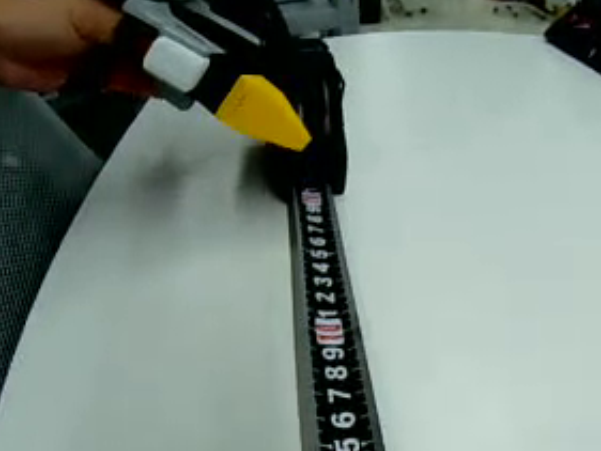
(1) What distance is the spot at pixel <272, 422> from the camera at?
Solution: approximately 0.156 metres
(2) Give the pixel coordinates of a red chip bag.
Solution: red chip bag not visible
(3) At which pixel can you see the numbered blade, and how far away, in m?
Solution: <332, 381>, 0.152 metres
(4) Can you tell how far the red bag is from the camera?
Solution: no red bag in this image
